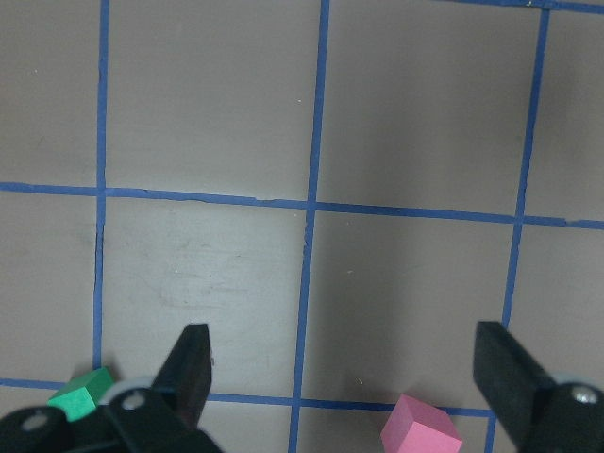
- Camera distance of the spot at pixel column 131, row 429? Tell me briefly.
- 8.9 centimetres, roughly.
- I'd like to know the distance between the spot at pixel column 131, row 429 and the spot at pixel column 273, row 81. Tell me briefly.
- The distance is about 44.5 centimetres.
- Determine the distance from the spot at pixel column 403, row 435 to the spot at pixel column 359, row 159. Tell me briefly.
- Around 30.7 centimetres, point to point.
- i need the depth for the spot at pixel column 403, row 435
Tell me briefly.
- Its depth is about 47.7 centimetres.
